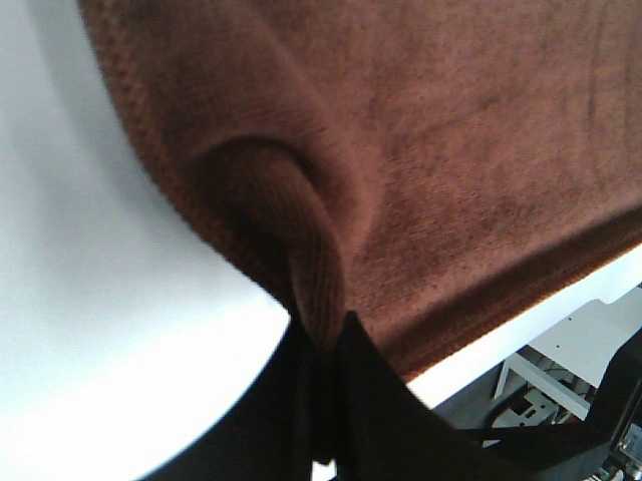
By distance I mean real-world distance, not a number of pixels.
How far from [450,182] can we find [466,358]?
0.108 metres

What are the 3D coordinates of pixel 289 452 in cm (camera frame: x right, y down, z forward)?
(-0.4, 3.0, 6.5)

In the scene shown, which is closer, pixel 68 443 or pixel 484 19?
pixel 68 443

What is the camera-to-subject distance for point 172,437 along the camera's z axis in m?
0.147

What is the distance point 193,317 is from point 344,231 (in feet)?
0.158

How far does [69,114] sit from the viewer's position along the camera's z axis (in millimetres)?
94

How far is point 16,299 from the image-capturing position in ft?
0.339

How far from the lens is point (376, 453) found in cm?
6.4

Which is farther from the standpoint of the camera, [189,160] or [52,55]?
[189,160]

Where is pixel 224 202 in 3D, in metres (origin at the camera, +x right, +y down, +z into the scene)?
(-0.022, -0.004, 0.117)

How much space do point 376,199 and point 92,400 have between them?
0.094 meters

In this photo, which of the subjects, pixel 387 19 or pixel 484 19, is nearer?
pixel 387 19

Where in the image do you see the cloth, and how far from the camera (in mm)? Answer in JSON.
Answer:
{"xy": [421, 161], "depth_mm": 160}

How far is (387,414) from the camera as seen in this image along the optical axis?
0.075 metres

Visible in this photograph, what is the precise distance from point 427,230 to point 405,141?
0.118 feet

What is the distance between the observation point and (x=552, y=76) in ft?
0.615

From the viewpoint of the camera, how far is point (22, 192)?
0.095m

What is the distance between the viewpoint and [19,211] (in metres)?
0.096
